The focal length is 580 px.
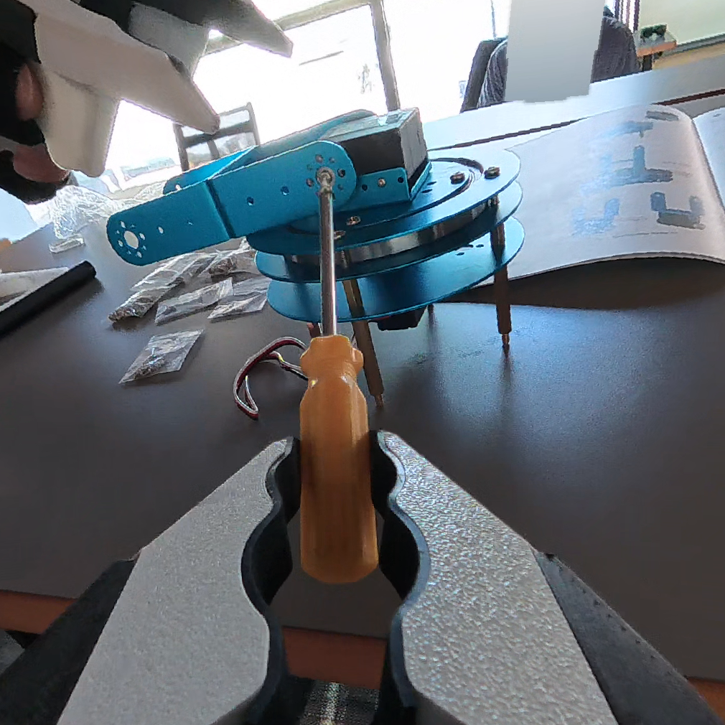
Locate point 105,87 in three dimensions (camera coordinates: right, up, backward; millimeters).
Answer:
(-93, 92, -231)

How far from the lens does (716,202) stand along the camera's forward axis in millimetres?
368

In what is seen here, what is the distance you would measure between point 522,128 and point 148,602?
662 millimetres

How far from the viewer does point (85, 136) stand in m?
0.253

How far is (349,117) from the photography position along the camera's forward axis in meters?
0.291

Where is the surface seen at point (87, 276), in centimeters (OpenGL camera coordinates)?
(-26.4, 7.1, -57.3)

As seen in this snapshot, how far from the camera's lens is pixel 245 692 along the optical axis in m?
0.064

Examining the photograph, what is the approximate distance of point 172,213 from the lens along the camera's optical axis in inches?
10.88

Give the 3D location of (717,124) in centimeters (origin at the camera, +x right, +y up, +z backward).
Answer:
(26.3, 16.4, -49.6)

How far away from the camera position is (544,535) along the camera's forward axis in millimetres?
178

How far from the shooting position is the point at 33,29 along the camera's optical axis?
0.226m

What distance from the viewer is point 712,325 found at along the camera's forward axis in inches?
10.33

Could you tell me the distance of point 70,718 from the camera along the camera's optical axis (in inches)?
2.35
